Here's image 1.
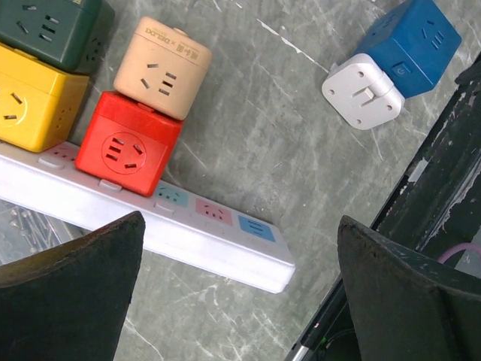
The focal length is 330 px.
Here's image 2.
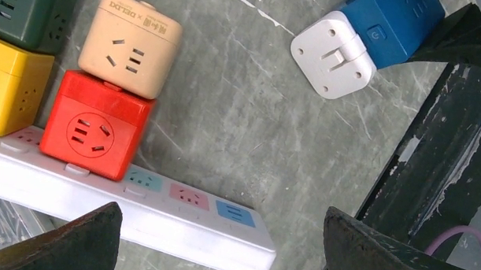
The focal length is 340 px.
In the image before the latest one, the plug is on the left.
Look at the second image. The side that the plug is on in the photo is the left.
